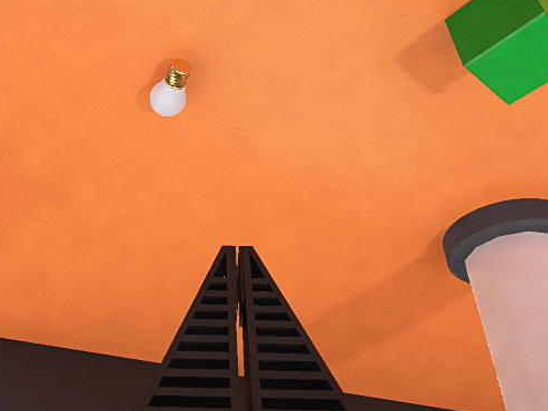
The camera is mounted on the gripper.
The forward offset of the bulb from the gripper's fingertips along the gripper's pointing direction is 15.4cm.
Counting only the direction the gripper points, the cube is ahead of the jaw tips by 12.0cm.
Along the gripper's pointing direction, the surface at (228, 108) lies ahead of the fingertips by 17.4cm.
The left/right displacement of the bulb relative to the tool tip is 2.8cm to the left.
